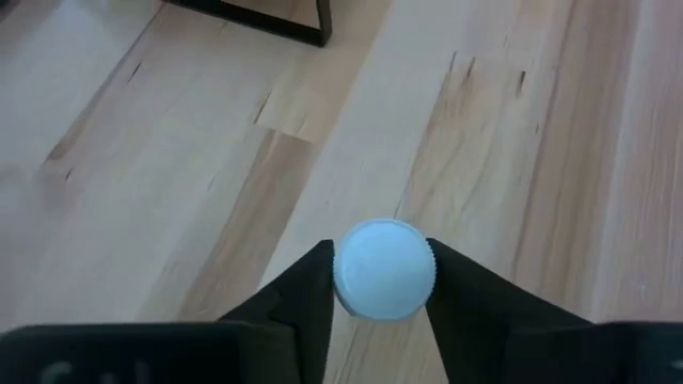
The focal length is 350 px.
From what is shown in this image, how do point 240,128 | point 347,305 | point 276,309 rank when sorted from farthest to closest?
point 240,128 > point 347,305 > point 276,309

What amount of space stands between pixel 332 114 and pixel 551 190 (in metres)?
0.11

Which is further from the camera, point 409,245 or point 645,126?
point 645,126

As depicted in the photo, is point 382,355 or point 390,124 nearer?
point 382,355

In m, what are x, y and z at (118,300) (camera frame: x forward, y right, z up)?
(0.149, -0.098, -0.045)

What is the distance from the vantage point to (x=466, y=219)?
0.15 m

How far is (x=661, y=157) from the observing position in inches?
6.29

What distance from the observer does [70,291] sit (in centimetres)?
15.1

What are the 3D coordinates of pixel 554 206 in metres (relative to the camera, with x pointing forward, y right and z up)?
(0.154, 0.094, -0.005)

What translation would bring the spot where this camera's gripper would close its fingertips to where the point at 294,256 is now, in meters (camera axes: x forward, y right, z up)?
(0.043, -0.032, -0.008)

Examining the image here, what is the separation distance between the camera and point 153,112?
182mm

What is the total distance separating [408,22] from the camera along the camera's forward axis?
195 millimetres

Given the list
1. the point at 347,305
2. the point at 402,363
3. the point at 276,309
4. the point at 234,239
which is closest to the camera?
the point at 276,309

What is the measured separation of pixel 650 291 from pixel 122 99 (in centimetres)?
26.6

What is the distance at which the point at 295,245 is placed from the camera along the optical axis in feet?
0.50

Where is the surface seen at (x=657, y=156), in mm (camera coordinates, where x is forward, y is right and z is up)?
(160, 147, 19)

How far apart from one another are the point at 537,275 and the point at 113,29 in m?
0.26

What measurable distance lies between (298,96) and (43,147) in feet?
0.44

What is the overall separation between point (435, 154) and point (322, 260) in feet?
0.33

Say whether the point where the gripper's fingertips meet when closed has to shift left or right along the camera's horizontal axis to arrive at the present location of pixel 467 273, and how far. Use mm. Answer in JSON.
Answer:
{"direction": "right", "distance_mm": 18}

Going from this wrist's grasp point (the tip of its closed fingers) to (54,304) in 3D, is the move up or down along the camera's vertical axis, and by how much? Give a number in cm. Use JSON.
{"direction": "down", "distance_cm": 2.8}

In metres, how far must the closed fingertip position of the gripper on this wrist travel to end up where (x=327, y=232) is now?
0.05

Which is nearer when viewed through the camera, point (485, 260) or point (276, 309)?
point (276, 309)

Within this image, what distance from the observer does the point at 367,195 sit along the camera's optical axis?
6.31 inches

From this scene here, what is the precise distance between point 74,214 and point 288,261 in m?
0.11

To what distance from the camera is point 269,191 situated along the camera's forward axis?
0.16 metres

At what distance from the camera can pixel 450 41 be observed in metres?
0.19
